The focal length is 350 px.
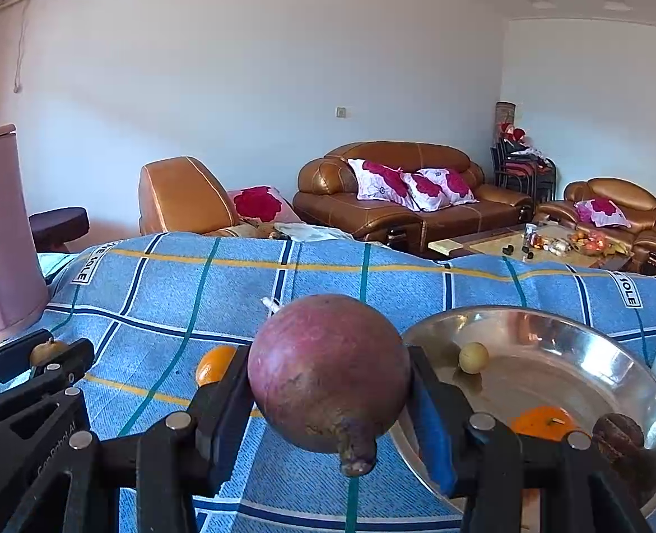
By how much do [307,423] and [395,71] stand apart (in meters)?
3.410

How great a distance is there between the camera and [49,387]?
10.4 centimetres

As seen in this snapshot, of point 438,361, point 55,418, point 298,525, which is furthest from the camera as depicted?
point 438,361

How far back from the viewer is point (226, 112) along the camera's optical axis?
2.233 meters

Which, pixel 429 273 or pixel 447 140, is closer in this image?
pixel 429 273

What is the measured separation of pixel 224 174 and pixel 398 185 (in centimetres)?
127.0

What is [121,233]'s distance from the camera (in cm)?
210.3

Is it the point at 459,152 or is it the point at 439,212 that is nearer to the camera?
the point at 439,212

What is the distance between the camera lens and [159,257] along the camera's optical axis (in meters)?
0.343

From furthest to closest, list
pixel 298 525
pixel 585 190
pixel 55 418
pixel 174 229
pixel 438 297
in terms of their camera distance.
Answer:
pixel 585 190, pixel 174 229, pixel 438 297, pixel 298 525, pixel 55 418

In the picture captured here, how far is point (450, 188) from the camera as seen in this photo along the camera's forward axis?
2741 mm

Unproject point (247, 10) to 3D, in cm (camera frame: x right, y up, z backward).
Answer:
(-60.1, 192.0, -201.5)

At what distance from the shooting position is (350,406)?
0.267ft

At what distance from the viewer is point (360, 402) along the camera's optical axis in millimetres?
82

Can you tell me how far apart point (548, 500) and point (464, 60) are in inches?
169.04

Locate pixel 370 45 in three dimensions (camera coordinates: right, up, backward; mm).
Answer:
(385, 1993, -2627)

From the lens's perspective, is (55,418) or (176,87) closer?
(55,418)

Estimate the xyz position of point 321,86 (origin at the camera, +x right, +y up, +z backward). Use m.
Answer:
(-0.054, 1.467, -2.542)

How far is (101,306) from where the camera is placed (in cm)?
30.4

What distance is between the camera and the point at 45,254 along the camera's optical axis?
43.7 cm

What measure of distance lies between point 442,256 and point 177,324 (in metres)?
1.487

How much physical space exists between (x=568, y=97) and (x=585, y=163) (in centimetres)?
83.7

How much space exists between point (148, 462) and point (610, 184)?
4.020m
